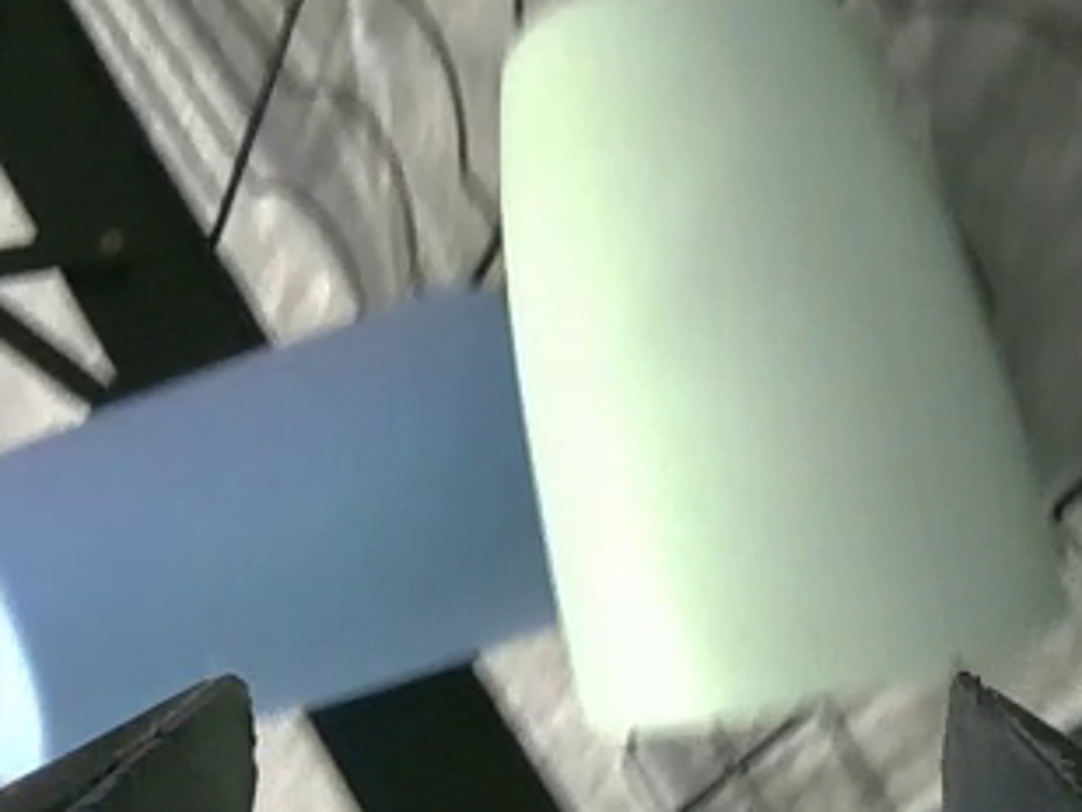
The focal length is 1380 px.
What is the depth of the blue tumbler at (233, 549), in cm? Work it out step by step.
Actual span ≈ 6.8 cm
Endpoints: (179, 381), (285, 708)
Span in the image = √((285 - 179)² + (708 - 381)²) = 344 px
Depth = focal length × actual span / span in the image = 1380 × 6.8 / 344 = 27.3 cm
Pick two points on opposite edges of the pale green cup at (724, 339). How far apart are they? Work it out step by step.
Actual span ≈ 6.8 cm
Endpoints: (519, 377), (977, 293)
Span in the image = √((977 - 519)² + (377 - 293)²) = 466 px
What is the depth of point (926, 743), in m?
0.296
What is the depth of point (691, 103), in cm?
18.8
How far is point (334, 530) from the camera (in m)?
0.270
